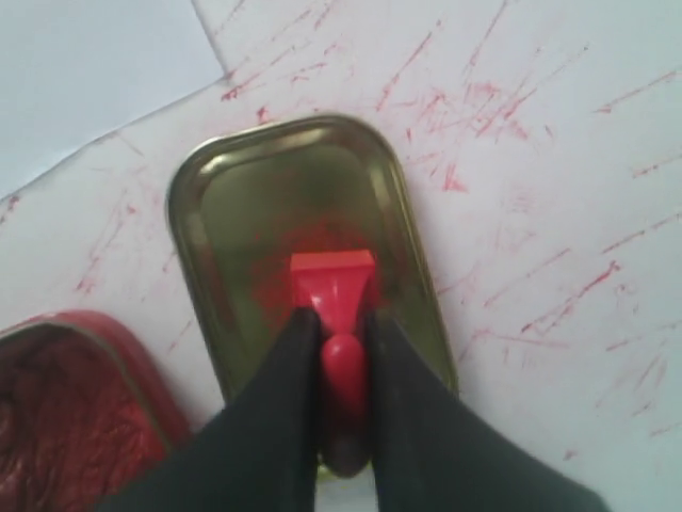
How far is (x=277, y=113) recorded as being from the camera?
190 mm

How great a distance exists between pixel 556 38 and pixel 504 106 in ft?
0.099

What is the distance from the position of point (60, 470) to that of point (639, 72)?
261mm

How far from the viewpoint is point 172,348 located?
198mm

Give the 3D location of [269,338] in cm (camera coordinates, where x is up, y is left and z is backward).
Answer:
(-3.9, 2.7, -19.8)

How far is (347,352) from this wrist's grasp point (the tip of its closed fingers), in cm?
2.0

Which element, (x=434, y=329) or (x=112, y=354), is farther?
(x=434, y=329)

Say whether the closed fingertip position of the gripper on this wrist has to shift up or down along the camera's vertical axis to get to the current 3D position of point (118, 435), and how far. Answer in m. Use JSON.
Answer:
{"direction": "down", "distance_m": 0.042}

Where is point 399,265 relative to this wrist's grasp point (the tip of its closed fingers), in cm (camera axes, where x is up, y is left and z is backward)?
(2.1, -2.2, -7.5)

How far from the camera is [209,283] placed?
0.193 m

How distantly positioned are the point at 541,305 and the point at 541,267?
0.015 m

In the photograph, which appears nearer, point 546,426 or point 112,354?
point 112,354

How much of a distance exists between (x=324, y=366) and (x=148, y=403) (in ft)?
0.348

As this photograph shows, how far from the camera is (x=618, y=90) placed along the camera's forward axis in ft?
0.645

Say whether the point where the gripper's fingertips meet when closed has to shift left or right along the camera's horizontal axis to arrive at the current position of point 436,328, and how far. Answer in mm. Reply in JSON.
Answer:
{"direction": "right", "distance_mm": 37}

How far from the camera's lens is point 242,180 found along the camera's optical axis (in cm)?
19.1

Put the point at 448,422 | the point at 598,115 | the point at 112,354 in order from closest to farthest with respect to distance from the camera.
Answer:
the point at 448,422 → the point at 112,354 → the point at 598,115

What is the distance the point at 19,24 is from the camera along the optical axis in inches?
7.19

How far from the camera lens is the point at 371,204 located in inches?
7.63

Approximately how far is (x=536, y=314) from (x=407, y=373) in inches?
5.21

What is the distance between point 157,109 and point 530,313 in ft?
0.519

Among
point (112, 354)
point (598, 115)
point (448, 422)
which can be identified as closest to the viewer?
point (448, 422)

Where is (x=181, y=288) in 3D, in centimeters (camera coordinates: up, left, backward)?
(-2.0, 5.9, -19.6)

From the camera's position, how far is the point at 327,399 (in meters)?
0.089

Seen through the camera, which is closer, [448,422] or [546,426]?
[448,422]

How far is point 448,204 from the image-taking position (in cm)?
19.7

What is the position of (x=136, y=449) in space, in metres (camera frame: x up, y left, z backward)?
(-0.080, 0.075, -0.197)
